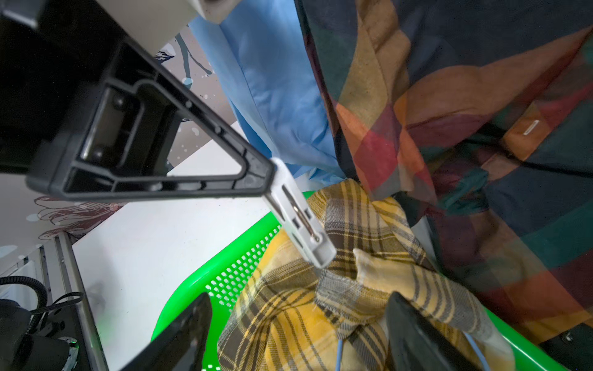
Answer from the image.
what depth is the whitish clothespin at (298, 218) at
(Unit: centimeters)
Depth: 10.2 centimeters.

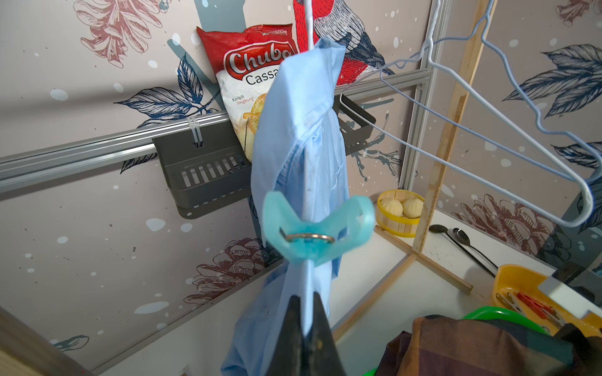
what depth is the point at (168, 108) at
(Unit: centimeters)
Depth: 38.5 centimeters.

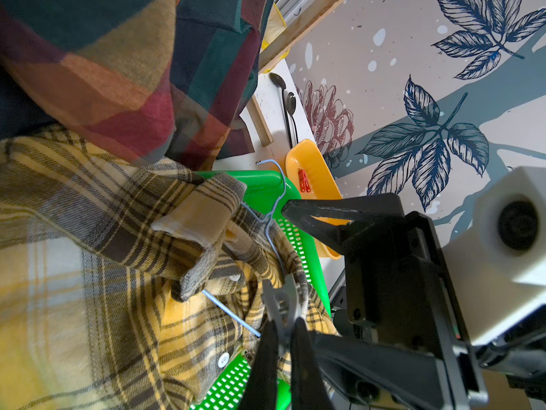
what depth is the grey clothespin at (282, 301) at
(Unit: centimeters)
Depth: 11.3 centimeters.

